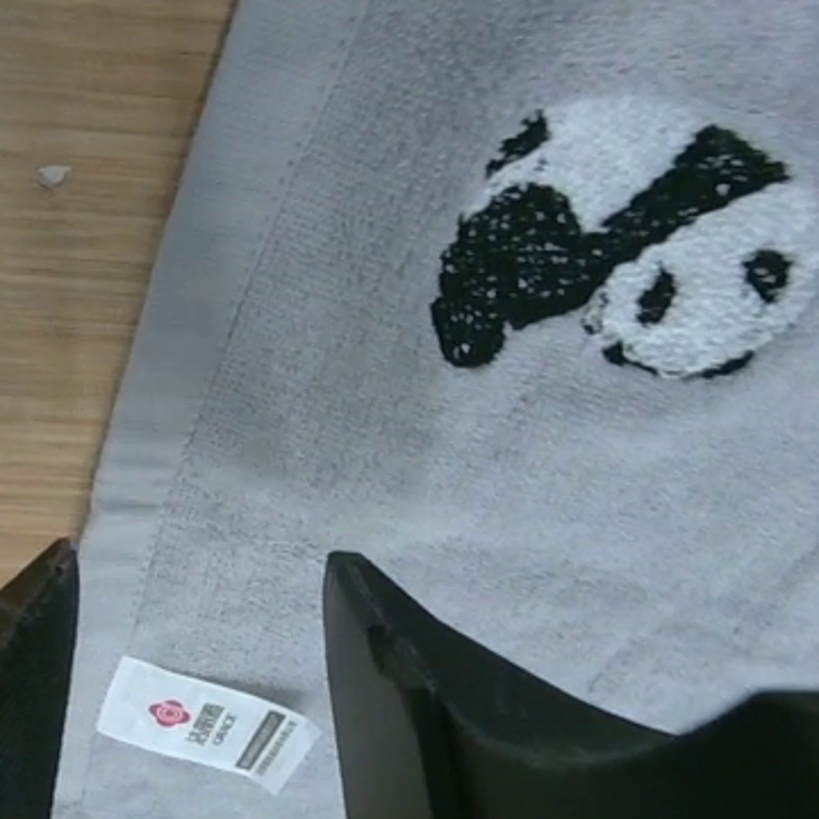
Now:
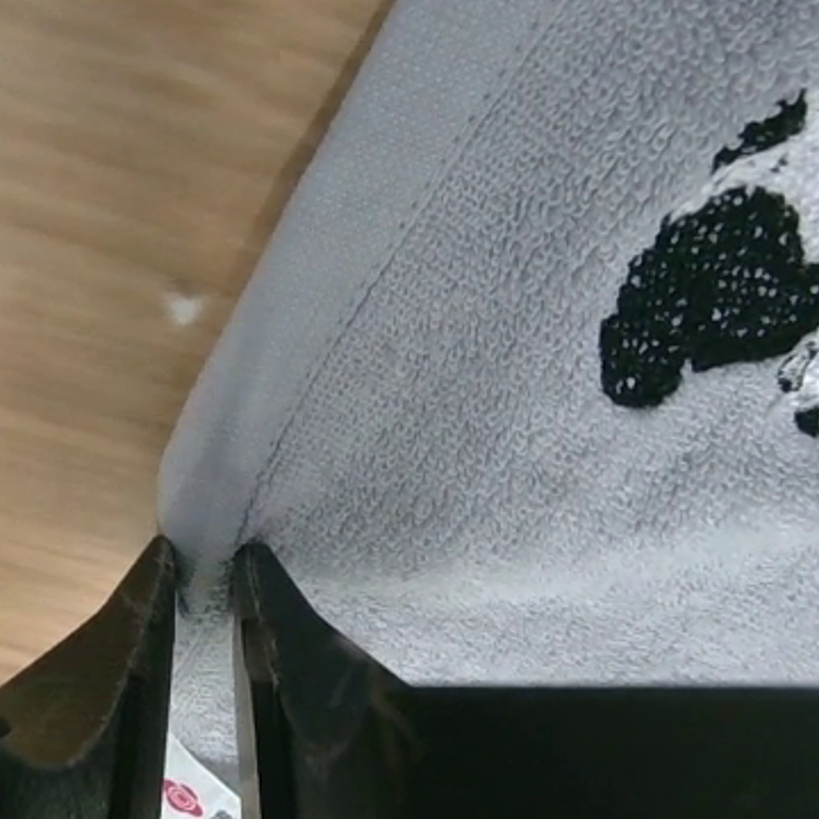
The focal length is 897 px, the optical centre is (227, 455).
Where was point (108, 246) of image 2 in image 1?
out of view
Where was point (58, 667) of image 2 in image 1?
on the gripper
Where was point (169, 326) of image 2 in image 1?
out of view
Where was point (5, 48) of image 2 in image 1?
out of view
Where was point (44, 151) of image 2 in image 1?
out of view
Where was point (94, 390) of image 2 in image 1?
out of view
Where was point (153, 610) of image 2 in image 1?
on the gripper
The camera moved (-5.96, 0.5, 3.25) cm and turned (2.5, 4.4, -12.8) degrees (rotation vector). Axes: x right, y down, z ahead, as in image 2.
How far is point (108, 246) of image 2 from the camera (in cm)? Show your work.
Match in image 1: out of view, so can't triangulate
Estimated depth ≈ 12.1 cm
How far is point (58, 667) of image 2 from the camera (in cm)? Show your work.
Match in image 1: it moves with the camera, so can't triangulate
Estimated depth ≈ 9.4 cm
